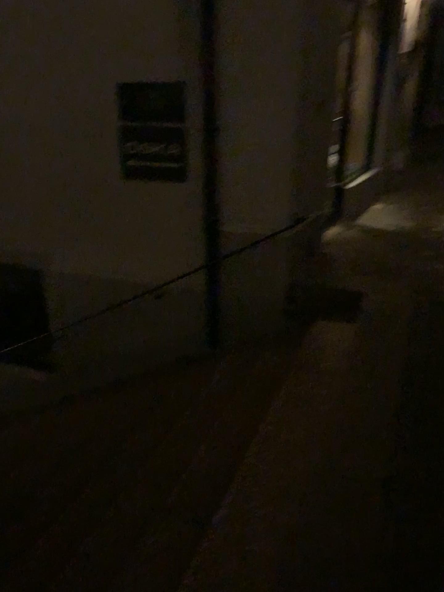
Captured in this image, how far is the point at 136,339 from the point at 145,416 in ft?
3.75

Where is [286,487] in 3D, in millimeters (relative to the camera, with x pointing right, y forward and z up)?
(267, 1988, -807)

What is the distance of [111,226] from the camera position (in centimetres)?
418

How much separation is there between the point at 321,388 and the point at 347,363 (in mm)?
227

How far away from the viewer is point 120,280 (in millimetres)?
4363

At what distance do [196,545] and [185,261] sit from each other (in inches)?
98.3

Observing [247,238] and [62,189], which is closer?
[247,238]

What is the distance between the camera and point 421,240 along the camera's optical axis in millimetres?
4672

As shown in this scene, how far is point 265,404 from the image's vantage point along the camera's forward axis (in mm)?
2799

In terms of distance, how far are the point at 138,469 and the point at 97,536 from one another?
1.65 feet

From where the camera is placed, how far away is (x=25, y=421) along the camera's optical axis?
15.8ft

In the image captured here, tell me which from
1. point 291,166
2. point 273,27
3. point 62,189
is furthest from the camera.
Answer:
point 62,189

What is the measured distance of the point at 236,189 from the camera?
12.0 ft

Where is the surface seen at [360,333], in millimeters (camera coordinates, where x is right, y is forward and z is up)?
(852, 2982, -265)

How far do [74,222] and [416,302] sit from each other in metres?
2.87

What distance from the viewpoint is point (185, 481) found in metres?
2.34

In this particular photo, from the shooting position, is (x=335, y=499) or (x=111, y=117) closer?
(x=335, y=499)

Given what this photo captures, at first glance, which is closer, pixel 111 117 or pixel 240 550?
pixel 240 550

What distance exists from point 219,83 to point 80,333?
266 centimetres

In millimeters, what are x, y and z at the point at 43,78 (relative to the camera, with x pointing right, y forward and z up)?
(-1405, 3877, 1672)

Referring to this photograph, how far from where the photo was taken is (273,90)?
10.9 ft

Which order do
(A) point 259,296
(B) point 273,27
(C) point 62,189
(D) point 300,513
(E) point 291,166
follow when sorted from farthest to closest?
(C) point 62,189 > (A) point 259,296 > (E) point 291,166 > (B) point 273,27 > (D) point 300,513

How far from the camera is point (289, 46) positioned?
327 cm
